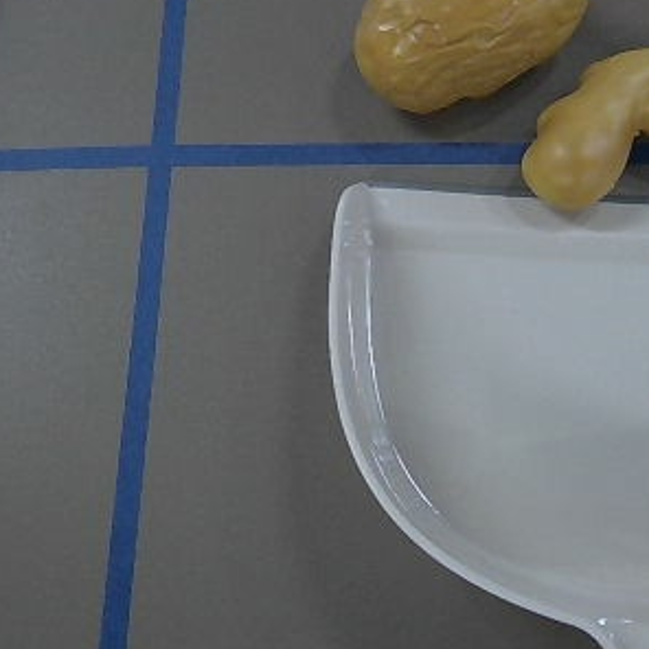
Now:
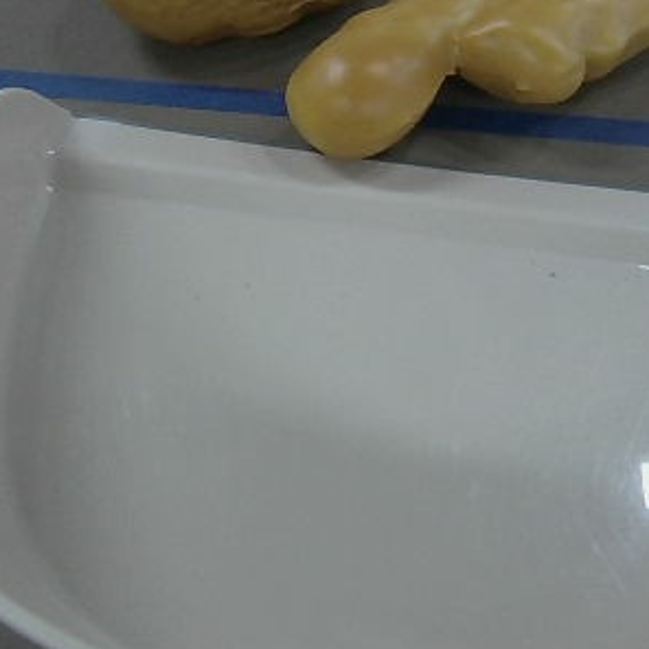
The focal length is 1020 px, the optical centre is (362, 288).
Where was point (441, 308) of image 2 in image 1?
[643, 315]
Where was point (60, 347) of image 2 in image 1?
[402, 365]
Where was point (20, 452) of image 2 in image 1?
[397, 439]
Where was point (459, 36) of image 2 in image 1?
[641, 108]
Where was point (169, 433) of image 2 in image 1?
[484, 418]
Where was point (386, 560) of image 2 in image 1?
[628, 489]
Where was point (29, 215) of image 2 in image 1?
[361, 273]
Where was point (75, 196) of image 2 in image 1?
[385, 250]
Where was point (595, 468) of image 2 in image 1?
out of view
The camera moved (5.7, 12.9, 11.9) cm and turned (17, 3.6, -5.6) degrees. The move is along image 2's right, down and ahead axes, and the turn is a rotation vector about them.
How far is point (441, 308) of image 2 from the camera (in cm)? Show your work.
Same point in image 1: (643, 315)
Lens distortion: small
With the camera's turn undone = (643, 315) rotated by (-17, -3.6, 5.6) degrees = (569, 652)
Disparity in y = 652 - 308 = 344 px
Pixels from centre = 652 - 288 = 364 px
Depth = (focal length * move down - pixels from centre * move ahead) / disparity = (1020 * 12.9 - 364 * 11.9) / 344 = (13158 - 4331.6) / 344 = 8826.4 / 344 = 25.7 cm
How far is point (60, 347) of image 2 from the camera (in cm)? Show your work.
Same point in image 1: (402, 365)
Lens distortion: small
With the camera's turn undone = (402, 365) rotated by (-17, -3.6, 5.6) degrees = (314, 686)
Disparity in y = 686 - 347 = 339 px
Pixels from centre = 686 - 288 = 398 px
Depth = (focal length * move down - pixels from centre * move ahead) / disparity = (1020 * 12.9 - 398 * 11.9) / 339 = (13158 - 4736.2) / 339 = 8421.8 / 339 = 24.8 cm
